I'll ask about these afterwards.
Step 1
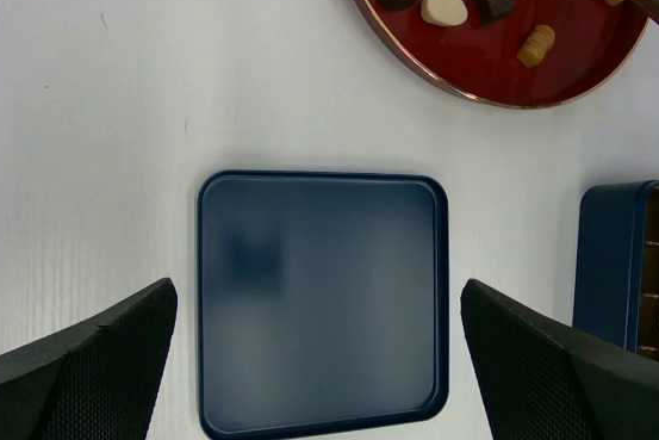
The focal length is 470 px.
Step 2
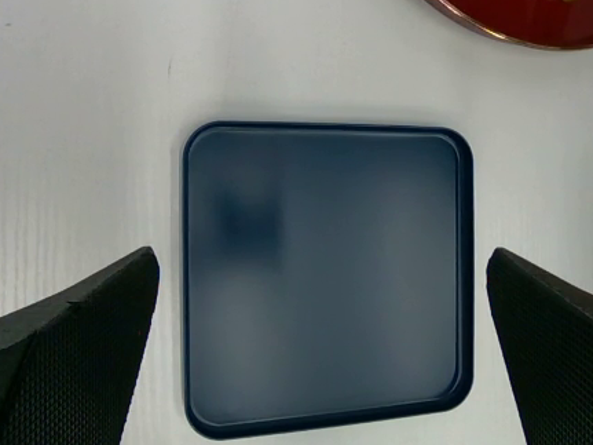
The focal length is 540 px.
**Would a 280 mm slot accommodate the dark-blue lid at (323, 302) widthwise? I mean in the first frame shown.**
Yes

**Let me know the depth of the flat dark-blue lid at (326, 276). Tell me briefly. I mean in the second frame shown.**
Looks like 336 mm.

